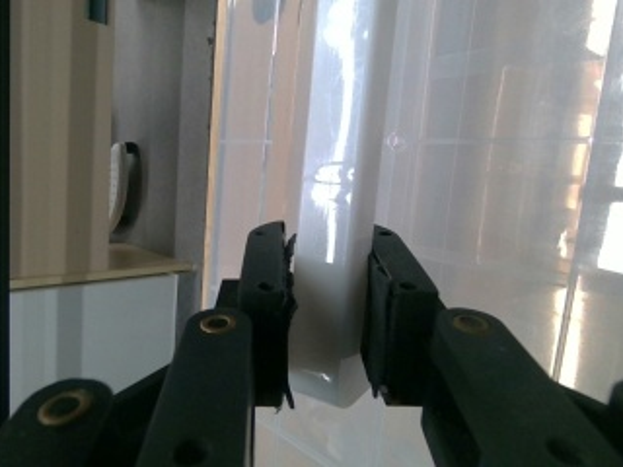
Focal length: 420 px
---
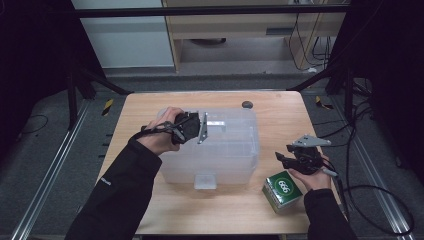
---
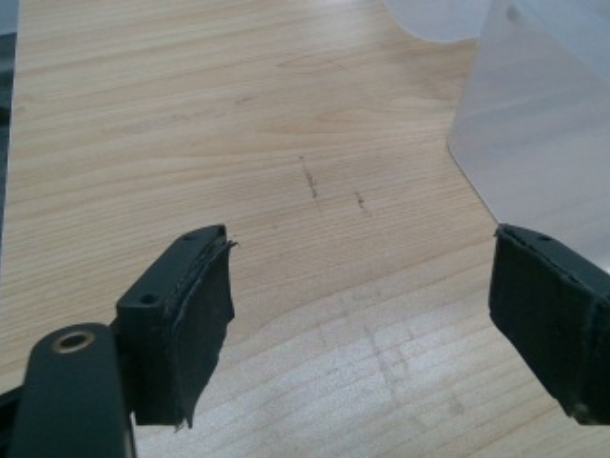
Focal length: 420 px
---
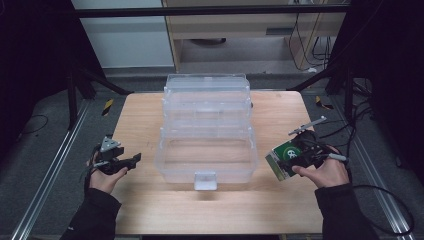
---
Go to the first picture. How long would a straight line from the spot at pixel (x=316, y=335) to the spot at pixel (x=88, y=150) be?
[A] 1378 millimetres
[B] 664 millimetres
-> [A]
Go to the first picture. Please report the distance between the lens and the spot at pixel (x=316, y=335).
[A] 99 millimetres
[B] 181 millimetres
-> [A]
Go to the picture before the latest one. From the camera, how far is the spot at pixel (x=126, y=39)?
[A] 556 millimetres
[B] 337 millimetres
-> [B]
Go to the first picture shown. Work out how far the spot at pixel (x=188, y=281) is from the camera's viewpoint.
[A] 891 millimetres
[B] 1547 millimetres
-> [B]
